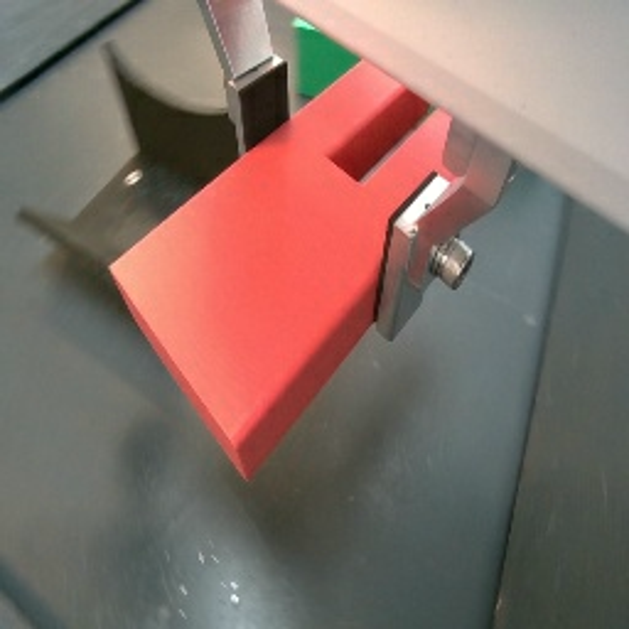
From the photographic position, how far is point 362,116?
16.4 centimetres

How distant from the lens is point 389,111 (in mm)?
172

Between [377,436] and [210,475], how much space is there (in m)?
0.094

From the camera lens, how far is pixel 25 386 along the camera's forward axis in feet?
0.766

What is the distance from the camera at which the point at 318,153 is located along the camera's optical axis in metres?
0.153

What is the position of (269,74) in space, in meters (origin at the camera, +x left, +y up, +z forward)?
(0.015, 0.069, 0.147)

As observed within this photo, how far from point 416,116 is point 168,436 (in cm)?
18.6

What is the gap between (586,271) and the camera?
24.2cm

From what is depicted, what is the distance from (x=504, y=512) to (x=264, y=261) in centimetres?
16.4

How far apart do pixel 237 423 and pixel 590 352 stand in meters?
0.203

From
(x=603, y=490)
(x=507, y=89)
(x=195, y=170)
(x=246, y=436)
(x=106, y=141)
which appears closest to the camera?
(x=507, y=89)

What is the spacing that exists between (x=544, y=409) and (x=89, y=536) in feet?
0.809

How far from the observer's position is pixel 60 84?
38.5 cm

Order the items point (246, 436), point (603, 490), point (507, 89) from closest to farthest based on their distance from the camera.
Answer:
point (507, 89), point (246, 436), point (603, 490)

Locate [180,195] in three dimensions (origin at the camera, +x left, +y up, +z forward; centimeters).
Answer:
(9.9, 7.0, 29.8)

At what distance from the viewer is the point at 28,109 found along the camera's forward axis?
366 mm

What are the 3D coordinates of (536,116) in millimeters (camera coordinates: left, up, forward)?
(-36, 23, 60)

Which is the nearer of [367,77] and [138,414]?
[367,77]

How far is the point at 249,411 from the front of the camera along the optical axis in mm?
106

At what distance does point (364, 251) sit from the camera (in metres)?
0.130

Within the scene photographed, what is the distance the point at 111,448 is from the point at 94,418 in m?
0.020

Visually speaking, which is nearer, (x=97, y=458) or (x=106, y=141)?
(x=97, y=458)
